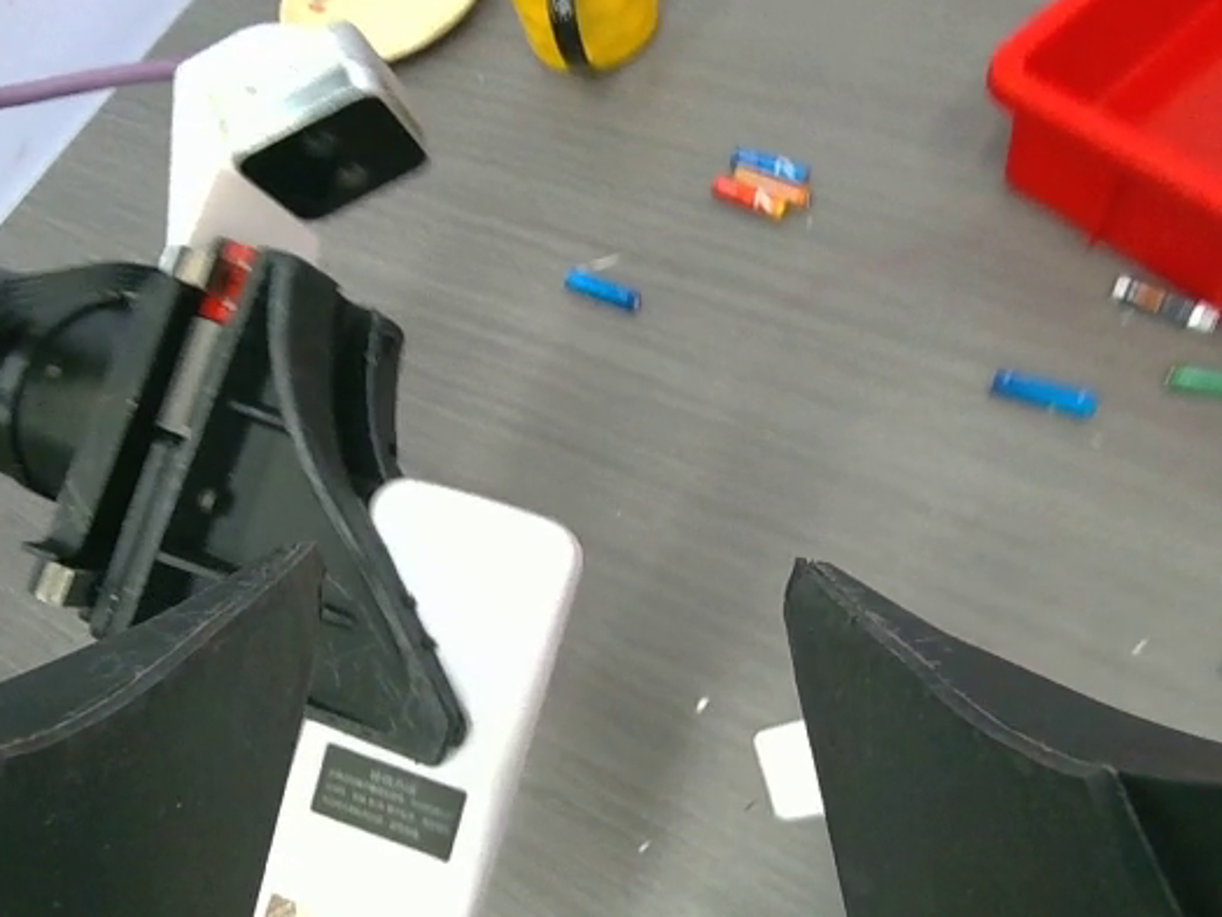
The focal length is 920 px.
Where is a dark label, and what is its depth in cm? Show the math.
Location: (364, 794)
Opposite edges: (321, 777), (457, 827)
Apparent size = √((457 − 321)² + (827 − 777)²) = 145 px
Physical size ≈ 3.5 cm
Distance from the camera = focal length × physical size ÷ apparent size = 920 × 3.5 ÷ 145 = 22.2 cm
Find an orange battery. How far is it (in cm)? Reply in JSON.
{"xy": [742, 194], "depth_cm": 48.3}
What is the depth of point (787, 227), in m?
0.476
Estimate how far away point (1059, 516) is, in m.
0.381
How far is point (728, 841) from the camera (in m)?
0.360
